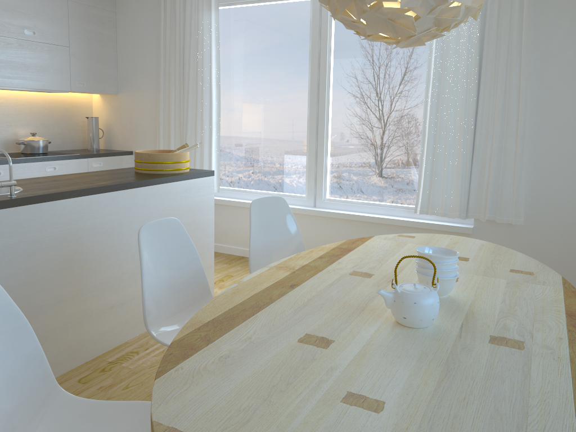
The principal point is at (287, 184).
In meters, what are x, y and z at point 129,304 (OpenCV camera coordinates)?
(-0.95, 0.71, 2.96)

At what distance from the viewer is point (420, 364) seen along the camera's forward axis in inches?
49.8

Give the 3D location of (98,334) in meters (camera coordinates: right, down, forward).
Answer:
(-1.05, 0.84, 2.77)

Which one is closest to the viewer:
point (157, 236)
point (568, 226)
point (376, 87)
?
point (157, 236)

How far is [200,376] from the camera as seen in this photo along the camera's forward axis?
1184 mm

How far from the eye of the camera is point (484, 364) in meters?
1.27

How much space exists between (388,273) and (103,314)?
5.50ft

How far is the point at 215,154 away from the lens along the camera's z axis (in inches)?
188

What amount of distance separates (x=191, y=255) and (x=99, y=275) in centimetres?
81

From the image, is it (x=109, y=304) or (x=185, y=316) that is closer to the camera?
(x=185, y=316)

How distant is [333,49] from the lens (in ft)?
14.0

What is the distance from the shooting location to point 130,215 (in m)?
2.91

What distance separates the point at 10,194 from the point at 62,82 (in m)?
2.76

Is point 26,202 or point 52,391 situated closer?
point 52,391

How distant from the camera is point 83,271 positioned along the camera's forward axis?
2643 mm

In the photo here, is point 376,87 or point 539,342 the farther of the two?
point 376,87

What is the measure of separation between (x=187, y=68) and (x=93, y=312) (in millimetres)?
2744

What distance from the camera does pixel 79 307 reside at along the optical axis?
104 inches

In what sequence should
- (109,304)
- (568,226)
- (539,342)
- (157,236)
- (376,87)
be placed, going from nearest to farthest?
(539,342) < (157,236) < (109,304) < (568,226) < (376,87)

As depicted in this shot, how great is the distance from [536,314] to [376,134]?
8.88ft

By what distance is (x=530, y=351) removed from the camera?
53.2 inches

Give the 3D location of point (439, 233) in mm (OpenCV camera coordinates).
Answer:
(1198, 385, 3949)

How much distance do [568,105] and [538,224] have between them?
2.82ft
